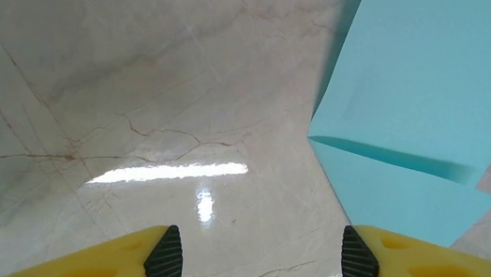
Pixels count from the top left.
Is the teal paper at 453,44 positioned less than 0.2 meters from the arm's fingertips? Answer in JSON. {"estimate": true}
